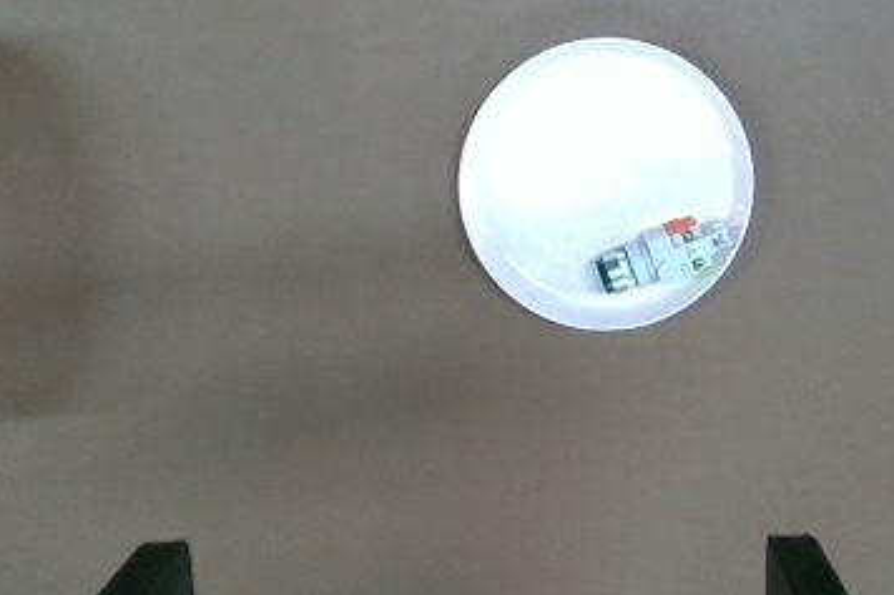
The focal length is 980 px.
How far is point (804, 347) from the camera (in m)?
0.638
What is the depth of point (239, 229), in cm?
63.3
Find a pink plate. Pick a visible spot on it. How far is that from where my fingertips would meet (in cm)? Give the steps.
Where the fingertips would meet: at (481, 556), depth ≈ 16.4 cm
Pink plate: at (566, 161), depth ≈ 62.2 cm
Forward = object depth - fingertip depth = 62.2 - 16.4 = 45.8 cm
Right of the fingertips ≈ 2.4 cm
Down from the fingertips ≈ -8.6 cm
Distance = √(forward² + right² + down²) = √(45.8² + 2.4² + (-8.6)²) = 46.7 cm
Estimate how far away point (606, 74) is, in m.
0.614
